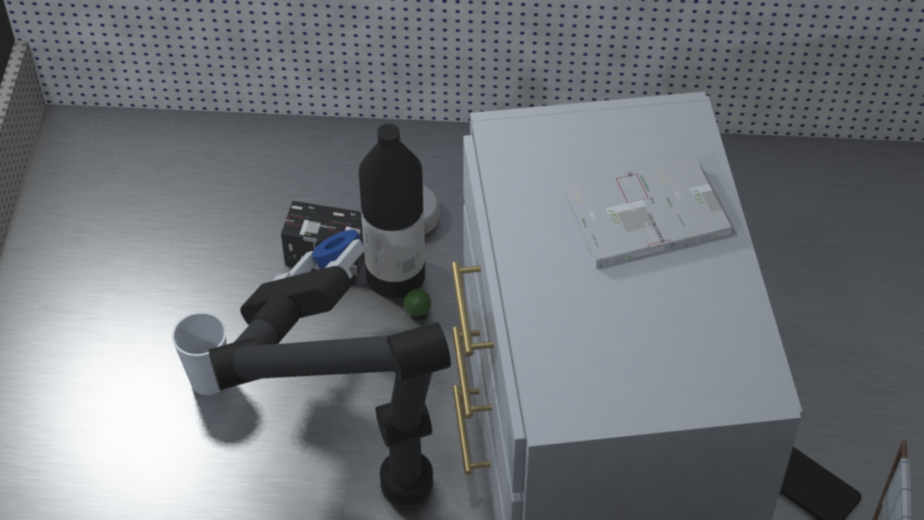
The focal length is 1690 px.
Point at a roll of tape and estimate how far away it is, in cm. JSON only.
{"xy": [333, 247], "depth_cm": 235.6}
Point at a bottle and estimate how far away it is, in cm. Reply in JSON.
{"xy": [392, 216], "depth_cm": 232.8}
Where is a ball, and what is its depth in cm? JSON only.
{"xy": [417, 302], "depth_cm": 242.5}
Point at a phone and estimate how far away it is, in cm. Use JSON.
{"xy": [818, 489], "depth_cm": 226.4}
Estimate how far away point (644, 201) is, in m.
2.023
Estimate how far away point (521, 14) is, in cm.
250.6
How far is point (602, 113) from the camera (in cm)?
213.5
